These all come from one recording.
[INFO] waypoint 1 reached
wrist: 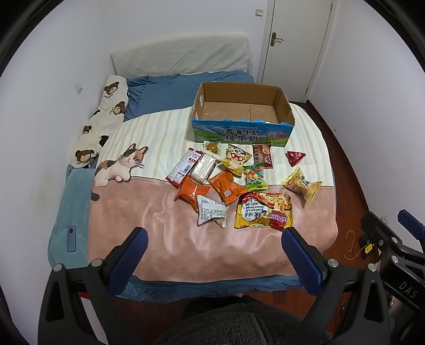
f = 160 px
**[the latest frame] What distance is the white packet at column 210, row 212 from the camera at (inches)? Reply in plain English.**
As far as I can tell, the white packet at column 210, row 212 is 16.6 in from the camera.

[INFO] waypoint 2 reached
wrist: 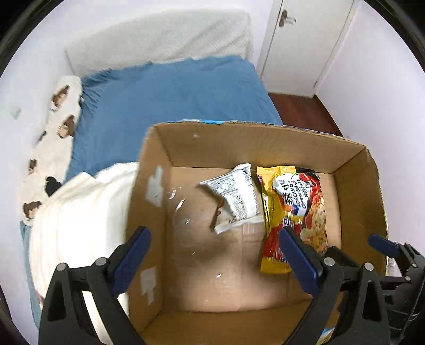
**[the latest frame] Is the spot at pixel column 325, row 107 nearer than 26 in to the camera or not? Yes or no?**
No.

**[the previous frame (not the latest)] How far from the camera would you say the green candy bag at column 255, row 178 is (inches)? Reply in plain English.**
The green candy bag at column 255, row 178 has a depth from the camera of 18.6 in.

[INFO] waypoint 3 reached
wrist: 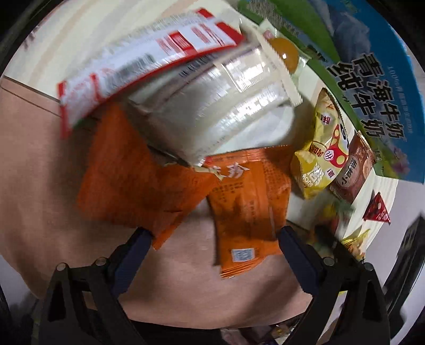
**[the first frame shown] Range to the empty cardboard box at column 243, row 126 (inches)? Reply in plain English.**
The empty cardboard box at column 243, row 126 appears at a camera distance of 18.0 in.

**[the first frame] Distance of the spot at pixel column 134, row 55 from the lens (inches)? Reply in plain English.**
The camera is separated from the spot at pixel column 134, row 55 by 44.0 in.

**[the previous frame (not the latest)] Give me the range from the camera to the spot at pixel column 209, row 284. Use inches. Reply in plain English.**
The image puts the spot at pixel column 209, row 284 at a depth of 7.5 in.

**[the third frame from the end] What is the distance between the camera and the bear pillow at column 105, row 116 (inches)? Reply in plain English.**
The camera is separated from the bear pillow at column 105, row 116 by 38.8 in.

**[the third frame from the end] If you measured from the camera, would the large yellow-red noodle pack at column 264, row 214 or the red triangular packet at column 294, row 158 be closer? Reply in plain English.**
Comparing the large yellow-red noodle pack at column 264, row 214 and the red triangular packet at column 294, row 158, the smaller distance from the camera belongs to the large yellow-red noodle pack.

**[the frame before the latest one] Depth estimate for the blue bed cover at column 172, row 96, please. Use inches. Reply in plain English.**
The depth at the blue bed cover at column 172, row 96 is 30.2 in.

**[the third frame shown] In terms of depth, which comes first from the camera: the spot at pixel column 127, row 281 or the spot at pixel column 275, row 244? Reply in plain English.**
Checking the spot at pixel column 127, row 281 against the spot at pixel column 275, row 244, the one with less depth is the spot at pixel column 127, row 281.

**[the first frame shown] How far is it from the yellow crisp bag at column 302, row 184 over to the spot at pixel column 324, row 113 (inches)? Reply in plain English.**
From the yellow crisp bag at column 302, row 184 to the spot at pixel column 324, row 113 it is 76.1 in.

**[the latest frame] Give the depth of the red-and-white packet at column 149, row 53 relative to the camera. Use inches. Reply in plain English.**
The depth of the red-and-white packet at column 149, row 53 is 2.6 in.

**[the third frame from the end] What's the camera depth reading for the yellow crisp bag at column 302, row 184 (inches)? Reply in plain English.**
The depth at the yellow crisp bag at column 302, row 184 is 16.4 in.

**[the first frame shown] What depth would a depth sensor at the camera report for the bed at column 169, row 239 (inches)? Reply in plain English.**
The bed at column 169, row 239 has a depth from the camera of 16.2 in.

